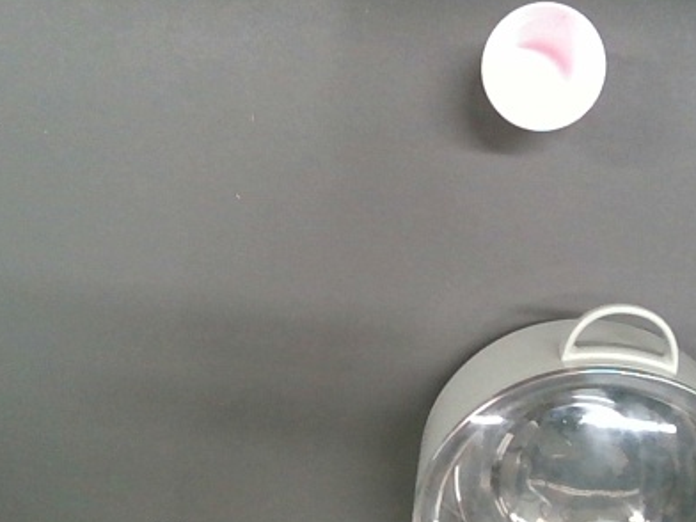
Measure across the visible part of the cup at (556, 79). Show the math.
True size ≈ 8.7 cm
Opposite edges: (499, 22), (588, 111)
Size in pixels = √((588 − 499)² + (111 − 22)²) = 126 px
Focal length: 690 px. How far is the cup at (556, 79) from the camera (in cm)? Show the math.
Distance from the camera = focal length × true size / size in pixels = 690 × 8.7 / 126 = 47.6 cm
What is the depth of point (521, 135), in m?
0.520
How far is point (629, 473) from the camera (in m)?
0.543
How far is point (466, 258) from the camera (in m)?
0.543
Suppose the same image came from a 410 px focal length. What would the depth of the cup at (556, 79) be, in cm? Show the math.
Distance from the camera = focal length × true size / size in pixels = 410 × 8.7 / 126 = 28.3 cm
